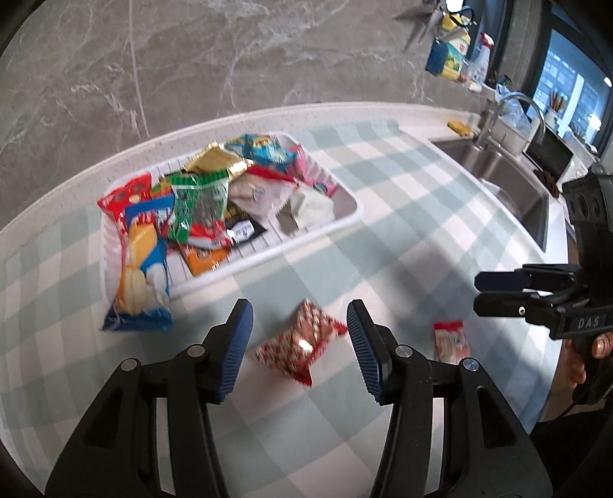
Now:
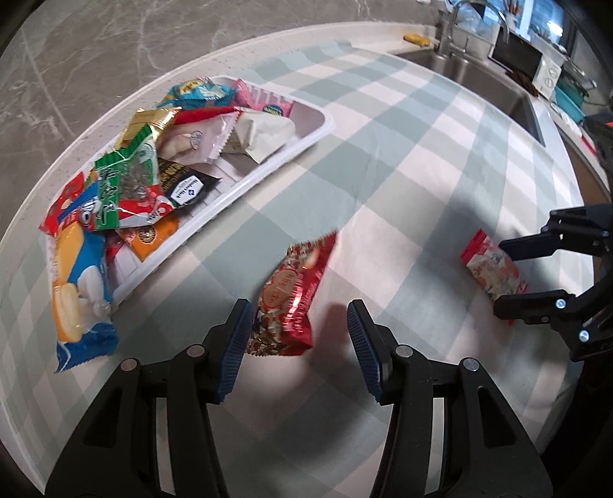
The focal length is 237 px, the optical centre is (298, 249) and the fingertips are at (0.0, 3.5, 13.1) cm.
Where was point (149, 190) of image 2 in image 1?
[217, 223]
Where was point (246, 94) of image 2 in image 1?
[303, 163]
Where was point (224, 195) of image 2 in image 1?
[269, 247]
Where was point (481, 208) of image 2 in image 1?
[457, 302]
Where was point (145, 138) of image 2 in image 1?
[220, 178]
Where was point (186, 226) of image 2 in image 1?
[235, 259]
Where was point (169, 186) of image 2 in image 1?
[230, 224]
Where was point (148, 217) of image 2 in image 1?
[211, 242]
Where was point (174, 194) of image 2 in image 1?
[232, 231]
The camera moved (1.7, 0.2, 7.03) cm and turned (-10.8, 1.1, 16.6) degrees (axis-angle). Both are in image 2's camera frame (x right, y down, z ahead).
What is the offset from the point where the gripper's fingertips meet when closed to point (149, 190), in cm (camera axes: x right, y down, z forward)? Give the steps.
Match in image 1: (217, 223)
Lens distortion: too large to triangulate
Depth by eye ≈ 15.1 cm
Right of the camera ≈ -11.3 cm
Down from the camera ≈ -4.5 cm
From the fingertips = (right, down, depth) − fingertips = (-11.3, -4.5, 15.1) − (0.0, 3.5, 13.1) = (-11.3, -8.0, 2.0) cm
If I closed now, would that point be between the fingertips? no
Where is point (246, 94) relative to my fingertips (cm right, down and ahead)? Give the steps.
Match in image 1: (303, 163)
Lens distortion: too large to triangulate
Depth by eye ≈ 22.7 cm
Right of the camera ≈ -5.9 cm
Down from the camera ≈ -18.0 cm
From the fingertips = (right, down, depth) − fingertips = (-5.9, -18.0, 22.7) − (0.0, 3.5, 13.1) = (-5.9, -21.5, 9.6) cm
If I closed now, would that point be between the fingertips? no
